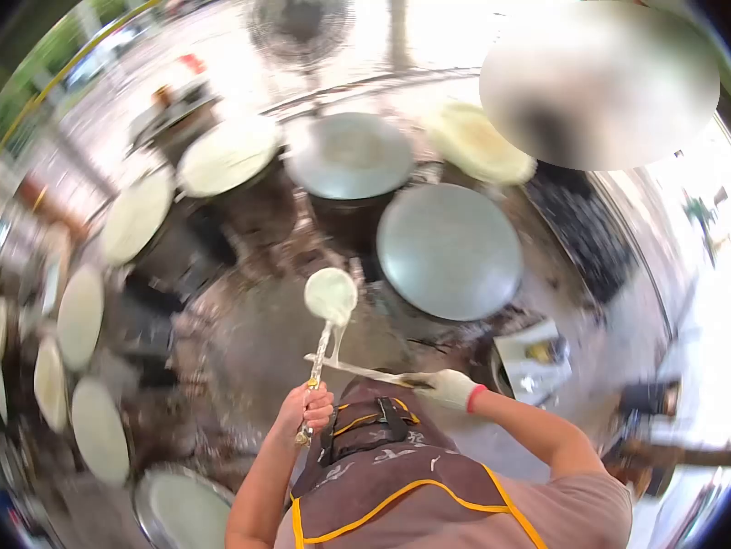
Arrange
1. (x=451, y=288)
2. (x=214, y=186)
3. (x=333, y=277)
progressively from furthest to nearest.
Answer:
(x=214, y=186)
(x=451, y=288)
(x=333, y=277)

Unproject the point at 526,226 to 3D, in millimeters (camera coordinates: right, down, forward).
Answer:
(1138, -343, 1726)

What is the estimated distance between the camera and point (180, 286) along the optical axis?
105.4 cm

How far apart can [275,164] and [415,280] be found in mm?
608

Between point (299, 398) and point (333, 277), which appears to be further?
point (333, 277)

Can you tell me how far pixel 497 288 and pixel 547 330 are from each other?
50.5 centimetres

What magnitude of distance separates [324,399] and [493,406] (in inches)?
11.34

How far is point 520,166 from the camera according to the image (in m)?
0.794

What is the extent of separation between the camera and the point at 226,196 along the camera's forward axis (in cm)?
89.6

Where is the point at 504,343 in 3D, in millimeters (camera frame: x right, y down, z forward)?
(533, 259, 955)

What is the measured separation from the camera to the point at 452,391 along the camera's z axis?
46.8cm

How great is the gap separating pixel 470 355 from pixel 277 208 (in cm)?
96.8

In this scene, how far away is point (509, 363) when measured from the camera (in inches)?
36.89

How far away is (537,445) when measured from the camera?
0.329m

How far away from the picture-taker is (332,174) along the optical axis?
2.576 ft

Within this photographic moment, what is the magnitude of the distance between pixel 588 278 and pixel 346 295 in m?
1.731

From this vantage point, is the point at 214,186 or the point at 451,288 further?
the point at 214,186

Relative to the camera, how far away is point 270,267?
1.544 m

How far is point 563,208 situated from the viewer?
165.5 cm

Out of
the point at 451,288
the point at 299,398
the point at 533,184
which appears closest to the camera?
the point at 299,398

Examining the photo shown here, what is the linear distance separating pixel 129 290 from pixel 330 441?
1080 mm

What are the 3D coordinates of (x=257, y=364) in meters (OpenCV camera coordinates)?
(-0.579, 0.480, 1.371)

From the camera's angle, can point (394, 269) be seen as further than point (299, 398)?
Yes
